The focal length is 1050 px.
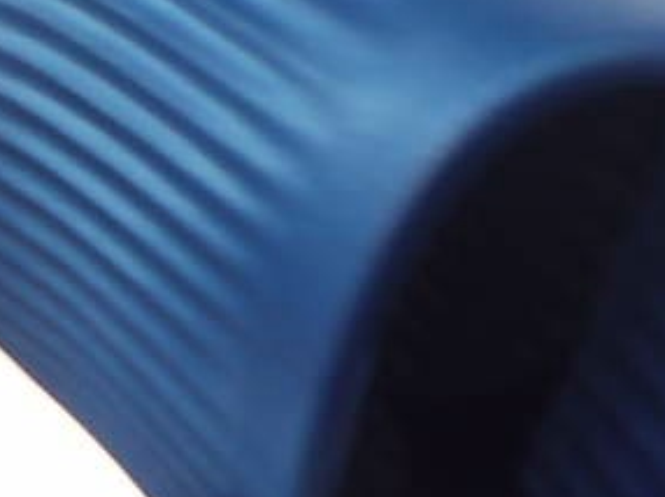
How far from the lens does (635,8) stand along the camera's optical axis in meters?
0.09

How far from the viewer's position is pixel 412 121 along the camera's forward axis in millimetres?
92

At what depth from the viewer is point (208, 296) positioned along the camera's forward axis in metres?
0.11

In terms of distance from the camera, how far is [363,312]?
9.8 centimetres

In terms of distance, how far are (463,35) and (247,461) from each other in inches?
1.97

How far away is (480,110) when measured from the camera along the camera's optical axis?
0.09 meters

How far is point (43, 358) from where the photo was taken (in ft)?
0.47

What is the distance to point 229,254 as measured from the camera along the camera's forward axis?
108mm

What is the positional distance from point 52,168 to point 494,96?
60 mm

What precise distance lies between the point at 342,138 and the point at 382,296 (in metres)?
0.01

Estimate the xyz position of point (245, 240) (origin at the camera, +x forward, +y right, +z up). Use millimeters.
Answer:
(106, -9, 1)

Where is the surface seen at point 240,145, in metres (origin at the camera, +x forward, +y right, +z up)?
(0.105, -0.009, 0.010)

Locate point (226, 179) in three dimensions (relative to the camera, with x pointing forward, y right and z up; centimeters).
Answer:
(10.7, -1.1, 0.7)

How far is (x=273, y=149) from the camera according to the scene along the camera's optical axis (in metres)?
0.10

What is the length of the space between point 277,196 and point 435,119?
19 millimetres

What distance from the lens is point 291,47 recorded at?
102 millimetres

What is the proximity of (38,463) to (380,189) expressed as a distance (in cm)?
32.9
